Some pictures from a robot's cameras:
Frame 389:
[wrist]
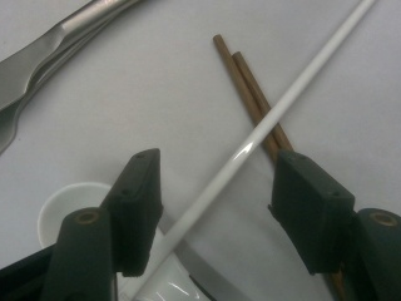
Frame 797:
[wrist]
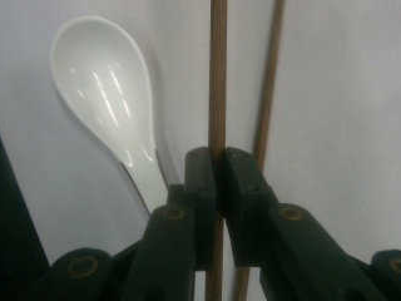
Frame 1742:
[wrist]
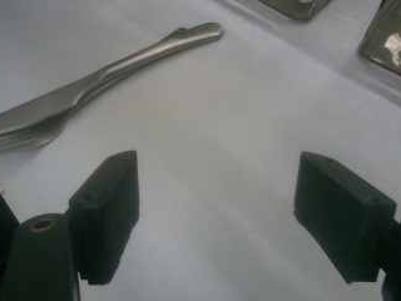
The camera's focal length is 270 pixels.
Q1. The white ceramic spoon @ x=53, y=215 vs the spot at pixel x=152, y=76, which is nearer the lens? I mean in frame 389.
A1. Closer: the white ceramic spoon @ x=53, y=215

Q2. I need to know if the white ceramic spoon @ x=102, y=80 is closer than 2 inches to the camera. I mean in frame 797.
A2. No

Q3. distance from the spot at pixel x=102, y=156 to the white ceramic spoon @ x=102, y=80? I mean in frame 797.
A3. Roughly 1.5 inches in a straight line.

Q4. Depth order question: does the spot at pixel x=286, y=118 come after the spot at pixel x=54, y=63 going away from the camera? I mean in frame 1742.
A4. No

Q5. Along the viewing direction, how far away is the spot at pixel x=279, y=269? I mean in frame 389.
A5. Roughly 4.8 inches.

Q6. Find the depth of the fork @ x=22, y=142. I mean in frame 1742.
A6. 8.0 inches or so.

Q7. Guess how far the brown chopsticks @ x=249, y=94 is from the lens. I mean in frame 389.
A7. I'd estimate 5.2 inches.

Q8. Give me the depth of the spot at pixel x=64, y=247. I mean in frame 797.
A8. Depth: 5.5 inches.

